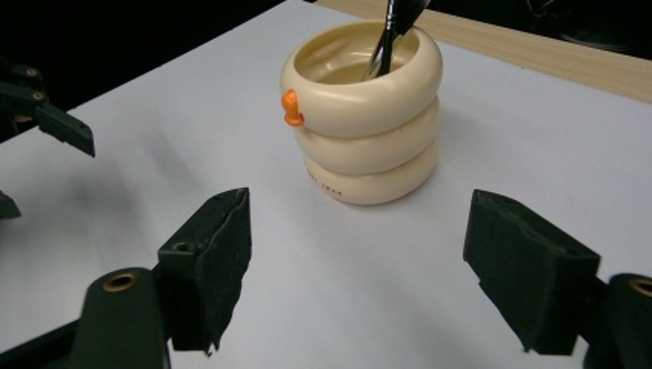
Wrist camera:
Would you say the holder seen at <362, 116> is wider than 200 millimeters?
No.
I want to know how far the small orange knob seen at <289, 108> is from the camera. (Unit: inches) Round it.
About 8 inches.
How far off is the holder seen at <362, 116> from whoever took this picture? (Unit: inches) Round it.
About 7 inches.
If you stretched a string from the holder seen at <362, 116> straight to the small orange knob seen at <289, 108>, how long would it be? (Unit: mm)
Just about 44 millimeters.
